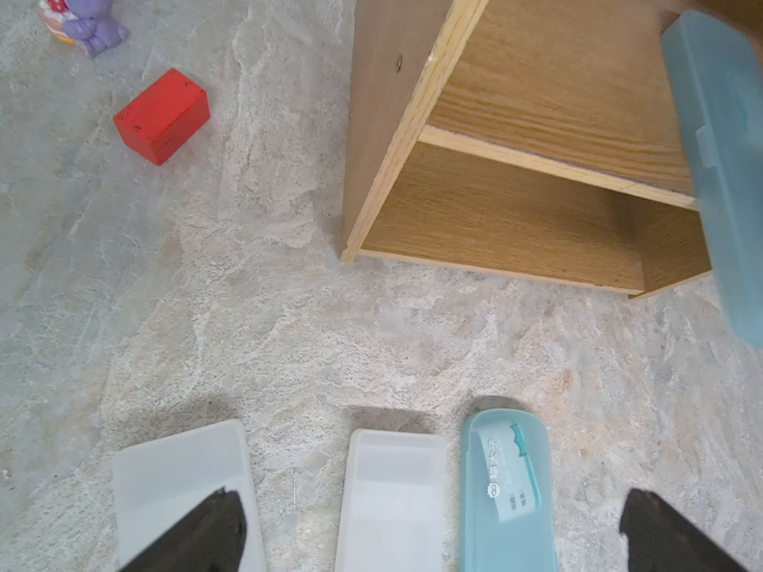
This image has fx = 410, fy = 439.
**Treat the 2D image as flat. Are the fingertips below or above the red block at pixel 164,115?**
Below

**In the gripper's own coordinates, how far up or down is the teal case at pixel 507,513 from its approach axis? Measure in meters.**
Down: 0.20 m

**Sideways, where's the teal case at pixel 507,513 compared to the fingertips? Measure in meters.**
Right: 0.05 m

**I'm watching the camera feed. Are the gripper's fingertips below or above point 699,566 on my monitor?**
Above

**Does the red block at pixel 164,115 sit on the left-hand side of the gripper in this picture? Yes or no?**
Yes

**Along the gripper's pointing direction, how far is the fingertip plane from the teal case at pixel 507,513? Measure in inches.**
5 in

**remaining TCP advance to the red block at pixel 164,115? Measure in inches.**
9 in

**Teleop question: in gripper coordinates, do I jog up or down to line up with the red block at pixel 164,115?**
Up

